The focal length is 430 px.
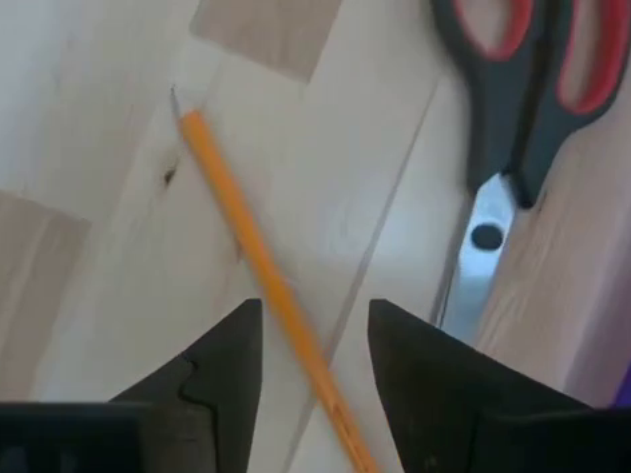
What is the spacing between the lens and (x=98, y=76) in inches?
5.64

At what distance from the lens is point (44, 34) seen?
14.0cm

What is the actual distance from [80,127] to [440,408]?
0.457ft

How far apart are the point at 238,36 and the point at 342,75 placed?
40mm

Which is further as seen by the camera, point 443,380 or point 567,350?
point 567,350

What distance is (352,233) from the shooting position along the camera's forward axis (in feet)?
0.518

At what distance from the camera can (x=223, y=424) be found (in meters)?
0.062

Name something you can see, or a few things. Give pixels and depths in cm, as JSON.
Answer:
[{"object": "thin orange pencil", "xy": [268, 286], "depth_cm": 14.9}, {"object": "nearby red-and-black scissors", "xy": [522, 96], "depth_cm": 16.0}]

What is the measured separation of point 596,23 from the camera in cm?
17.2

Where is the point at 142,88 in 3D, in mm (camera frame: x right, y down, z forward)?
(-60, -51, 146)

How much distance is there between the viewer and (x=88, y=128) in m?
0.142

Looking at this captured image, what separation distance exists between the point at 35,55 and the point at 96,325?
0.312ft

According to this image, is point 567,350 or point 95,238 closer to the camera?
point 95,238

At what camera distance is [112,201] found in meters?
0.143

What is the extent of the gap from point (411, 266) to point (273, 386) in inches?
2.59

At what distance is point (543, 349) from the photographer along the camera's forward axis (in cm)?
17.0

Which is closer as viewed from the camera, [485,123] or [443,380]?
[443,380]

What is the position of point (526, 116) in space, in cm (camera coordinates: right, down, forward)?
(7.4, -4.2, 16.1)
